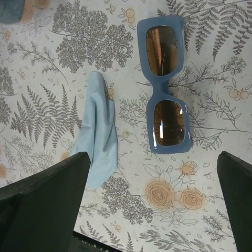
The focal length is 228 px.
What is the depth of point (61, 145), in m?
0.344
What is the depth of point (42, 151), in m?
0.363
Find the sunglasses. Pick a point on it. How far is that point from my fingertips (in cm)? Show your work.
Where the fingertips would meet: at (152, 156), depth ≈ 14.9 cm
Sunglasses: at (158, 90), depth ≈ 23.7 cm
Ahead = object depth − fingertip depth = 23.7 − 14.9 = 8.8 cm
Right of the fingertips ≈ 0.6 cm
Down from the fingertips ≈ -5.8 cm
Total distance = √(ahead² + right² + down²) = √(8.8² + 0.6² + (-5.8)²) = 10.6 cm
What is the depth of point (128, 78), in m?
0.278
